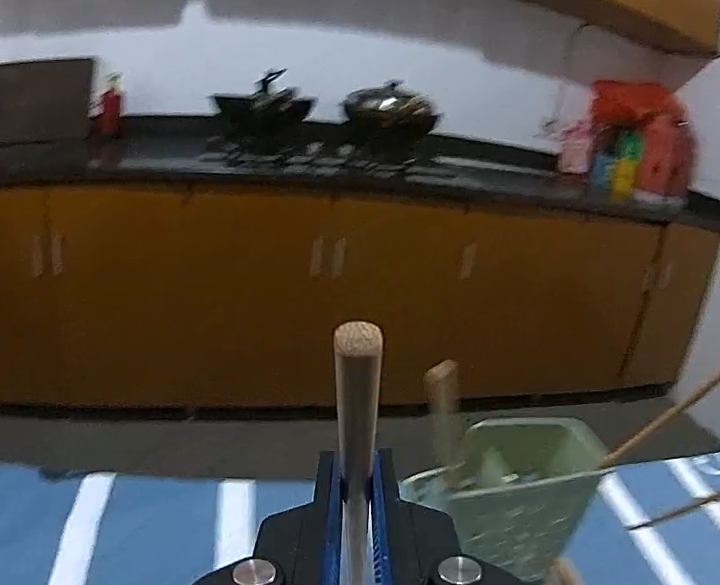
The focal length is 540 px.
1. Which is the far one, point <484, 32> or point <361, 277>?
Point <484, 32>, it's more distant.
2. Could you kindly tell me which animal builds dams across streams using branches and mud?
Beavers build dams across streams using branches and mud.
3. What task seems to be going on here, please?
The gripper seems to be moving a wooden-handled utensil into or out of a green basket.
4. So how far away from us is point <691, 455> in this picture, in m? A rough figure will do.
1.6 metres.
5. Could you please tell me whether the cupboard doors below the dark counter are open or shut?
The cupboard doors are shut.
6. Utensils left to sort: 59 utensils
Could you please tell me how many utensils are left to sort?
59 utensils
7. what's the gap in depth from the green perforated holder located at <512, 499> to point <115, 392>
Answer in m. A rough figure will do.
1.1 metres farther.
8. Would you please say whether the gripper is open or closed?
Closed around a wooden handle.
